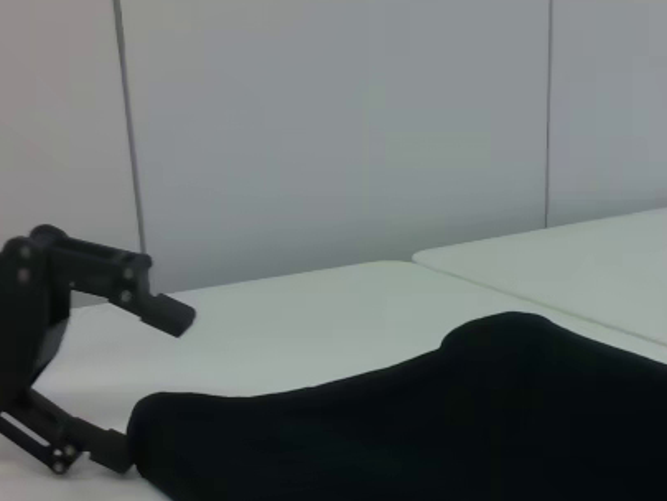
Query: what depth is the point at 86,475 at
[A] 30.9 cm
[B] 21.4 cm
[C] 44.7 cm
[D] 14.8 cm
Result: C
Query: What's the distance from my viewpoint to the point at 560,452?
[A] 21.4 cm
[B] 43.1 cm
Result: B
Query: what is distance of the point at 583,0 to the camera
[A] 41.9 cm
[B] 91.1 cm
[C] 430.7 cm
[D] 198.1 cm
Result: B
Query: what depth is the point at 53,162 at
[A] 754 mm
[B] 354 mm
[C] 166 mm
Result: A
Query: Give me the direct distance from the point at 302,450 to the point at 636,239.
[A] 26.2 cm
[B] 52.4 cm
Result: B
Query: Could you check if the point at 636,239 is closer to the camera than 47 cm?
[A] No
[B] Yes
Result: A
